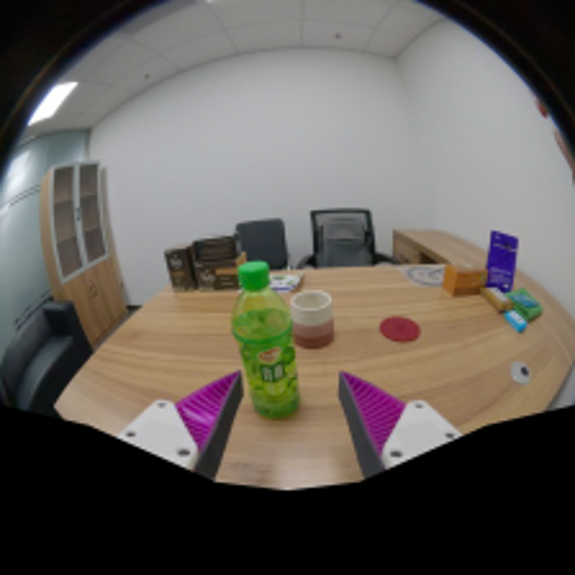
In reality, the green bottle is 5.3 centimetres wide.
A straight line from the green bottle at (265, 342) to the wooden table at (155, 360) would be 31.2 centimetres long.
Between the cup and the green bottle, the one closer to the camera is the green bottle.
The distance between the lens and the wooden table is 36.7 centimetres.
